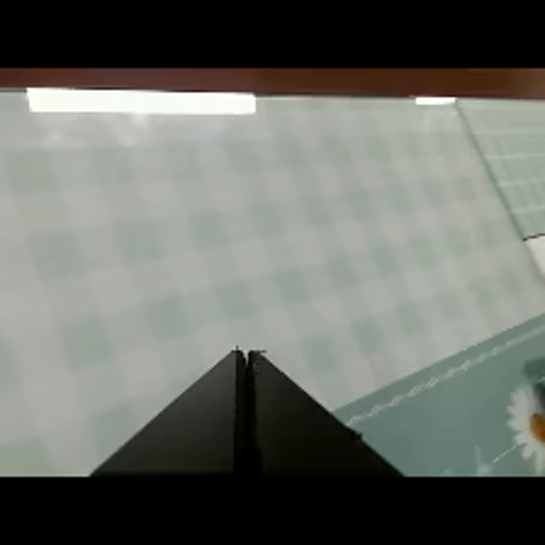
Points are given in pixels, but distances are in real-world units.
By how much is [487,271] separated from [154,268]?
0.51 m

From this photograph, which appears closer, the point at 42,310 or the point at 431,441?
the point at 42,310

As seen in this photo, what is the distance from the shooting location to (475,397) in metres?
0.72

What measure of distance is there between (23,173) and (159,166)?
0.13 metres

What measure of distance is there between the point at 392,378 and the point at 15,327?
1.320 feet

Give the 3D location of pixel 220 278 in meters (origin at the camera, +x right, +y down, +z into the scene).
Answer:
(-0.033, -0.003, 0.573)

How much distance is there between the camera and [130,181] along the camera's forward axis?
0.55 m

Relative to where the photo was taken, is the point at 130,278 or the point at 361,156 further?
the point at 361,156

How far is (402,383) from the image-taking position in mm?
661

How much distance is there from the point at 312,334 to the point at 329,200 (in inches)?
6.88

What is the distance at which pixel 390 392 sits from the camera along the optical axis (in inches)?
25.39

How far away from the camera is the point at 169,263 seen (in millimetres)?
547

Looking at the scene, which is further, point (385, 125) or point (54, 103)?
point (385, 125)

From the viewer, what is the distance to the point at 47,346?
463 millimetres

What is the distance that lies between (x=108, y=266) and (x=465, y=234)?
53.2cm

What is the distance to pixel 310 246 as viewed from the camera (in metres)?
0.65

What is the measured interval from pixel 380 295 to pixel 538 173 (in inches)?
20.40

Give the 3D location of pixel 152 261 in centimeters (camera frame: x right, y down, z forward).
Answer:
(-9.4, -1.9, 53.7)

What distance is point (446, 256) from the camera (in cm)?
78.3

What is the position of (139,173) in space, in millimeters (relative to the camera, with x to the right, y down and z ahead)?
(-109, -104, 560)

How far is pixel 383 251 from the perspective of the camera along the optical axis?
2.353 ft
